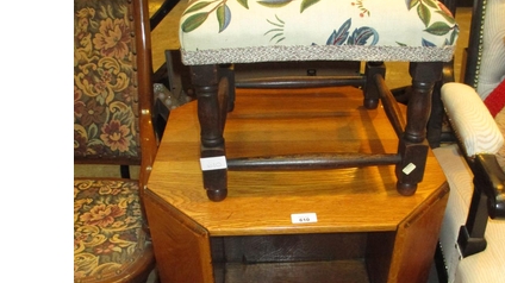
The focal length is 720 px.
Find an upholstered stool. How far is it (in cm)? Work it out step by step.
Position in the image: (313, 33)
Edges: (180, 38), (451, 52)
Apparent span = √((451 − 180)² + (52 − 38)²) = 271 px
Physical span ≈ 43.0 cm
Depth = focal length × physical span ÷ apparent span = 720 × 43.0 ÷ 271 = 114.2 cm
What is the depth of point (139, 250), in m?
1.349
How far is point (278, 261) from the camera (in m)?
1.571
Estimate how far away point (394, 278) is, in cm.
130.6
